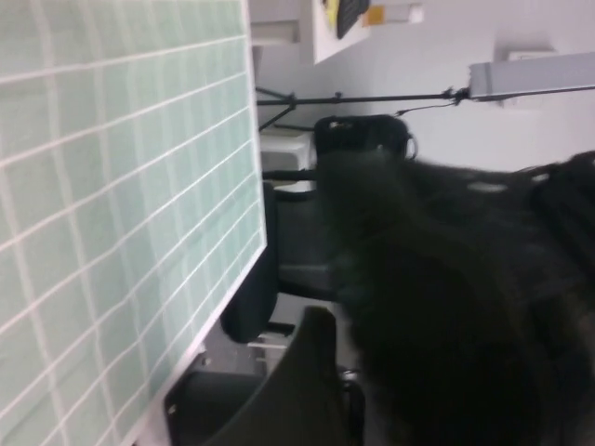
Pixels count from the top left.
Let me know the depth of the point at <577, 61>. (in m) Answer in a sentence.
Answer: The point at <577, 61> appears at a camera distance of 1.779 meters.
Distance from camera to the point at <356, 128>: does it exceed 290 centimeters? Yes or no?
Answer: no
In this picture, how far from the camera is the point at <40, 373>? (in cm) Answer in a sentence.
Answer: The estimated depth of the point at <40, 373> from the camera is 30.3 centimeters.
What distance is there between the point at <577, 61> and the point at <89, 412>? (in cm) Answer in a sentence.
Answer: From the point at <577, 61> to the point at <89, 412> it is 187.0 centimeters.
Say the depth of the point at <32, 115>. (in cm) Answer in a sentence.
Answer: The point at <32, 115> sits 28.8 centimeters from the camera.
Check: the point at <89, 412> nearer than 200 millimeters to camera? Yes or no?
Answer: no
